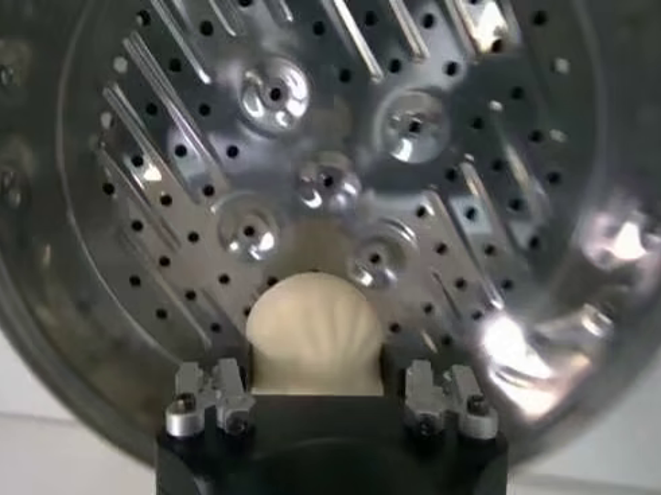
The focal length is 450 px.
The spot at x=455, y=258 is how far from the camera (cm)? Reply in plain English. The spot at x=455, y=258 lies at roughly 26.2 centimeters from the camera.
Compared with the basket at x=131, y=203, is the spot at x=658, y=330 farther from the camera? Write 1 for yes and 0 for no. 0
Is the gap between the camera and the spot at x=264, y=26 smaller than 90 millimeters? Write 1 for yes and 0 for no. 0
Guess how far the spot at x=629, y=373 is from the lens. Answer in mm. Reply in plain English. Along the camera's viewing axis, the spot at x=629, y=373 is 203 millimeters out.
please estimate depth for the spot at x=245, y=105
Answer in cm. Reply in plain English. Relative to the camera, the spot at x=245, y=105 sits at a depth of 22.9 centimeters.
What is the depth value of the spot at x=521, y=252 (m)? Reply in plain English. The camera is separated from the spot at x=521, y=252 by 0.262 meters.
